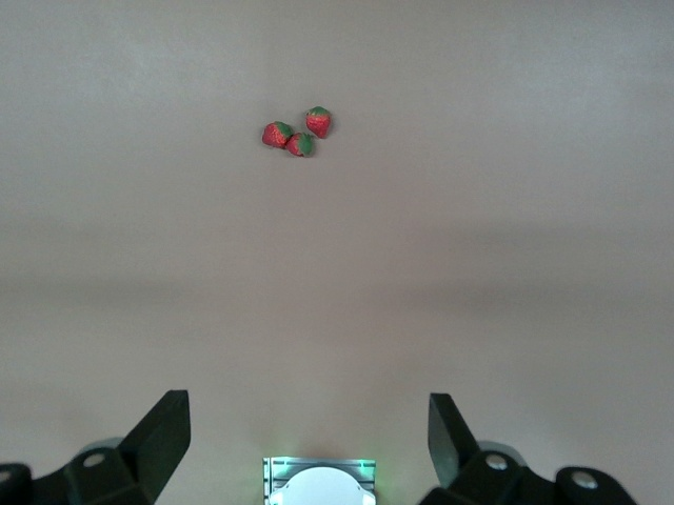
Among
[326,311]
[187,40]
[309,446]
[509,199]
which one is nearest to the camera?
[187,40]

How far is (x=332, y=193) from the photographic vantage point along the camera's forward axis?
1.867 feet

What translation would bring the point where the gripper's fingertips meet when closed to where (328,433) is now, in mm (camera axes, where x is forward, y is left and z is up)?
(522, 9, -244)

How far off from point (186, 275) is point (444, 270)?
38.1 cm

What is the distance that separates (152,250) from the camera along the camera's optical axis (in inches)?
23.26

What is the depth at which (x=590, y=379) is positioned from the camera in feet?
2.15

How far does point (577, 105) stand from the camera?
0.54 m

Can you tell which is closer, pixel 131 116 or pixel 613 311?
pixel 131 116

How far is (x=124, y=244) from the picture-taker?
0.59m

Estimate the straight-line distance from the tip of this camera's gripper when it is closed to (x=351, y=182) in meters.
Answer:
0.43

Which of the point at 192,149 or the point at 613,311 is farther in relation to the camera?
the point at 613,311

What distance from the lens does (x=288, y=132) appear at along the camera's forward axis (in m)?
0.53

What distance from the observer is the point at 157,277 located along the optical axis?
60.2 centimetres

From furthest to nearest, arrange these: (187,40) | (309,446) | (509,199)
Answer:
1. (309,446)
2. (509,199)
3. (187,40)

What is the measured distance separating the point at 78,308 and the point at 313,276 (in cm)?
36.3

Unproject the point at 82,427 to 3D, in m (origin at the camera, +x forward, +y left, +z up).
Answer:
(0.678, 0.432, -0.292)

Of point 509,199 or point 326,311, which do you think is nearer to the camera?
point 509,199

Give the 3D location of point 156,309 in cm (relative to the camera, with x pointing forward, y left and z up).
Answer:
(61.7, 27.9, -8.5)

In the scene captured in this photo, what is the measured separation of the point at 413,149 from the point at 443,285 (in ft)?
0.67

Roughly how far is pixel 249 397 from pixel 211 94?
463 mm

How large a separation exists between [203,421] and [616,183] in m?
0.73

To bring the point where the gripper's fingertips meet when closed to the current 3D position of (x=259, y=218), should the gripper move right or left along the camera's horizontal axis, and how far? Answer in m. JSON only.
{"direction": "left", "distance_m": 0.103}

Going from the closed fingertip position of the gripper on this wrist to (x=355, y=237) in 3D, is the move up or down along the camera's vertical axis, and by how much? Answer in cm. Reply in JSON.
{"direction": "up", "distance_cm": 8.4}

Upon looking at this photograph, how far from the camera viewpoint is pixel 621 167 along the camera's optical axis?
0.56 meters

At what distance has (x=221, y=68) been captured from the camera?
0.52 metres

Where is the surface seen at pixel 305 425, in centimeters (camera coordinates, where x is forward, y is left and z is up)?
(68.0, 5.7, -28.7)

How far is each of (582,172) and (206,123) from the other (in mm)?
518
